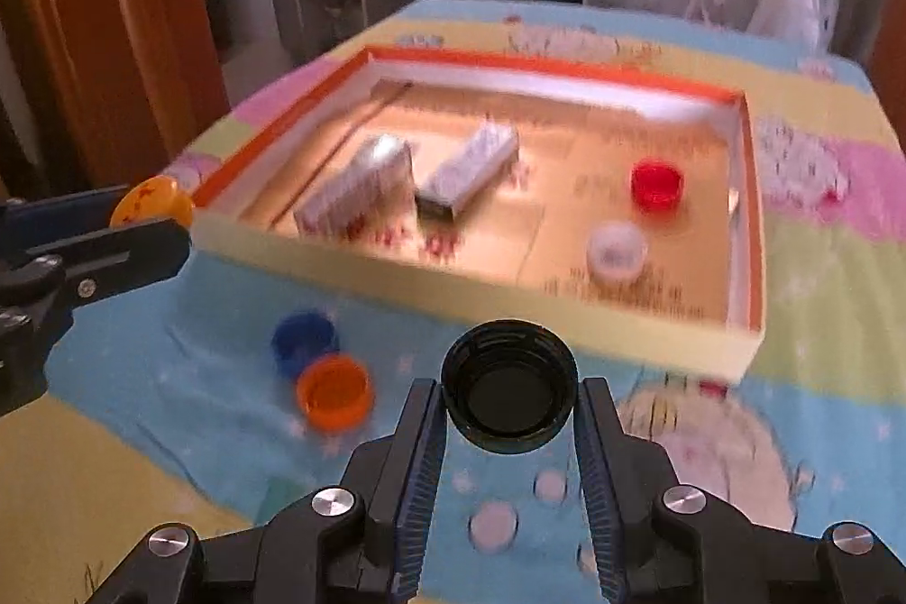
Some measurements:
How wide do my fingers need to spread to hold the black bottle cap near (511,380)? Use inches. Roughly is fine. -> I'd estimate 1 inch.
